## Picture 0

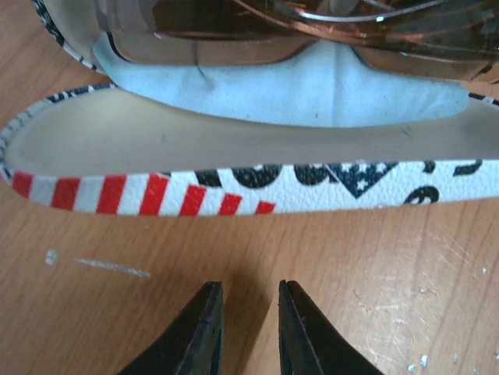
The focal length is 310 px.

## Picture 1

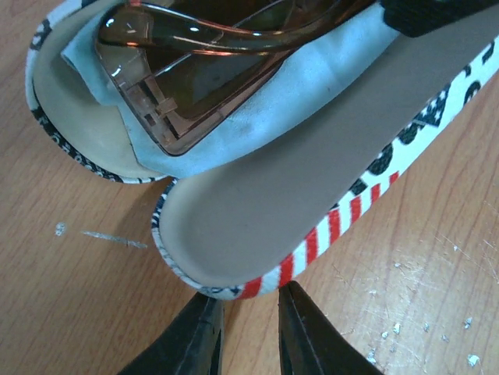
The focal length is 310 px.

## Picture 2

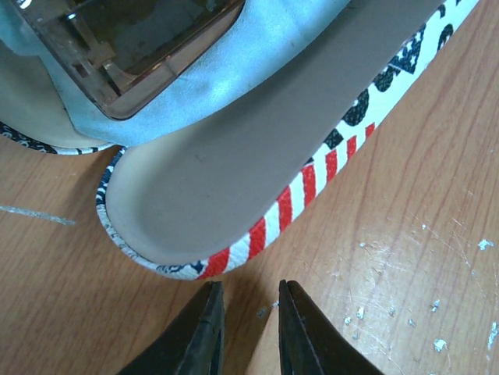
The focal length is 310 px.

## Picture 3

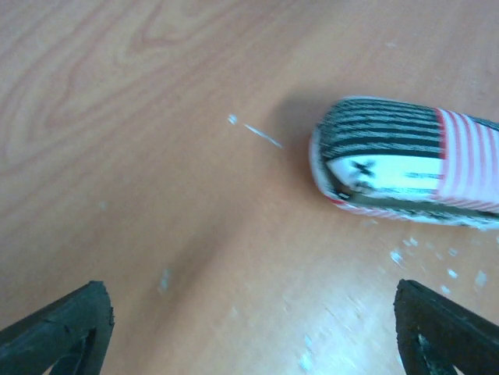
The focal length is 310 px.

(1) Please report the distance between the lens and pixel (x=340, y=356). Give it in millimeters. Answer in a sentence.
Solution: Pixel (x=340, y=356) has a depth from the camera of 153 millimetres.
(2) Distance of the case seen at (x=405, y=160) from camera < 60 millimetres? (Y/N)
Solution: N.
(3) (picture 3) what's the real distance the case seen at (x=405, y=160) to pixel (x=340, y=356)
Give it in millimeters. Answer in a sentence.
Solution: A string stretched from the case seen at (x=405, y=160) to pixel (x=340, y=356) would measure 102 millimetres.
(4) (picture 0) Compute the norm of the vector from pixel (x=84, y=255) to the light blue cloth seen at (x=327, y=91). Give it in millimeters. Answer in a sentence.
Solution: The real-world distance between pixel (x=84, y=255) and the light blue cloth seen at (x=327, y=91) is approximately 97 millimetres.
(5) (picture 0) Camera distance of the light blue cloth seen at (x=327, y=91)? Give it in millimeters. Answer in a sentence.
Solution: The scene depth at the light blue cloth seen at (x=327, y=91) is 103 millimetres.
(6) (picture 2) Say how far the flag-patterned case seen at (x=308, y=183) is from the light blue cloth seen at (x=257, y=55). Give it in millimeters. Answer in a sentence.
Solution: Between the flag-patterned case seen at (x=308, y=183) and the light blue cloth seen at (x=257, y=55), the distance is 59 millimetres.
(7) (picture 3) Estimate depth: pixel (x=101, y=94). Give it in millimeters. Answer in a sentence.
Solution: The distance between the camera and pixel (x=101, y=94) comes out to 147 millimetres.
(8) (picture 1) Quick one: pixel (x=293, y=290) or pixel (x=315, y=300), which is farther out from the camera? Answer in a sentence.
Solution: Comparing pixel (x=293, y=290) and pixel (x=315, y=300), the more distant object is pixel (x=315, y=300).
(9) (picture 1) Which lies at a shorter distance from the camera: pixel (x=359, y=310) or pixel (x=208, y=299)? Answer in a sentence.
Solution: In the depth comparison of pixel (x=359, y=310) and pixel (x=208, y=299), the closer one is pixel (x=208, y=299).
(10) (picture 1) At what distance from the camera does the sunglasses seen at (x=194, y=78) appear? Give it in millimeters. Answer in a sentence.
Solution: From the lens, the sunglasses seen at (x=194, y=78) are about 80 millimetres away.
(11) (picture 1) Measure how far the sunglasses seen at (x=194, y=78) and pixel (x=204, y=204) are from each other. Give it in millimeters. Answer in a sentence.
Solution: A straight line from the sunglasses seen at (x=194, y=78) to pixel (x=204, y=204) would be 41 millimetres long.
